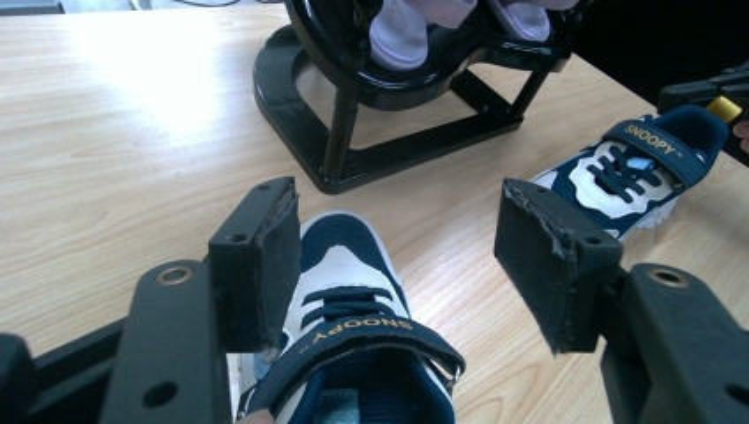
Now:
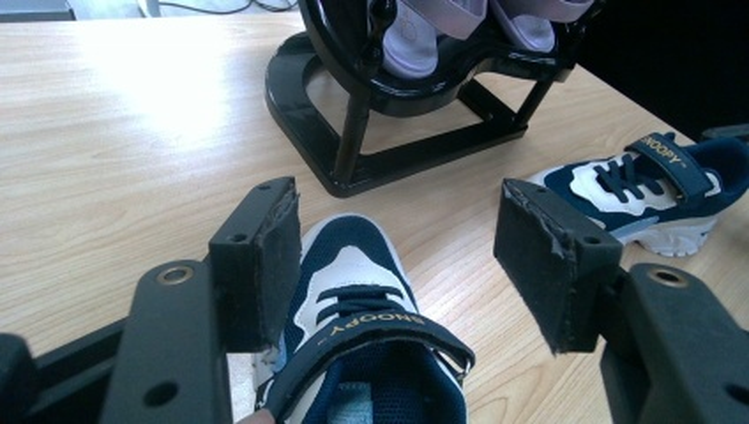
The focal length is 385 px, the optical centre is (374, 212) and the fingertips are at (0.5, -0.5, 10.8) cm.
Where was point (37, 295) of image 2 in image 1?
[13, 302]
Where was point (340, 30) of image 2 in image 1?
[325, 21]
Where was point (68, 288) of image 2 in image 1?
[45, 294]
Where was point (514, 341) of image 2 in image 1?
[510, 340]
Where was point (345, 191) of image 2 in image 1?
[335, 188]
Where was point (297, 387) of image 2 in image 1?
[276, 398]
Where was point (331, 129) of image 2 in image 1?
[321, 124]
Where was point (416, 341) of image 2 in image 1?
[402, 348]
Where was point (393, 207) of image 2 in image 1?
[384, 203]
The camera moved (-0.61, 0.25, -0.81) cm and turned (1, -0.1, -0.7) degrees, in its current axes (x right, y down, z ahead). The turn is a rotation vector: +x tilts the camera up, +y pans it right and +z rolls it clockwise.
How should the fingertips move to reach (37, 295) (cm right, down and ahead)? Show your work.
In image 1: (13, 302)
Lens distortion: small
Corrected for the turn = (13, 302) rotated by (-1, 0.1, 0.7) degrees = (12, 305)
Disparity in x = 12 - 37 = -25 px
Pixels from centre = 12 - 374 = -362 px
Depth = (focal length × move right - pixels from centre × move ahead) / disparity = (385 × (-0.61) - (-362) × (-0.81)) / (-25) = (-234.85 - 293.22) / (-25) = -528.07 / (-25) = 21.1 cm
Right of the camera ≈ -18.7 cm
Down from the camera ≈ 4.7 cm
From the fingertips = (right, down, depth) - fingertips = (-18.7, 4.7, 21.1) - (0.5, -0.5, 10.8) = (-19.2, 5.2, 10.3) cm
Between the fingers? no
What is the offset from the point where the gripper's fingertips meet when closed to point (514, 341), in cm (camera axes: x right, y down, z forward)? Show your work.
In image 1: (510, 340)
Lens distortion: small
Corrected for the turn = (510, 340) rotated by (-1, 0.1, 0.7) degrees = (510, 349)
Disparity in y = 349 - 341 = 8 px, too small to triangulate
Depth by eye ≈ 26.9 cm
Right of the camera = (x - centre x) × depth / focal length = (514 - 374) × 26.9 / 385 = 9.8 cm
Down from the camera = (y - centre y) × depth / focal length = (341 - 212) × 26.9 / 385 = 9.0 cm
From the fingertips = (right, down, depth) - fingertips = (9.8, 9.0, 26.9) - (0.5, -0.5, 10.8) = (9.3, 9.5, 16.1) cm
Between the fingers? no
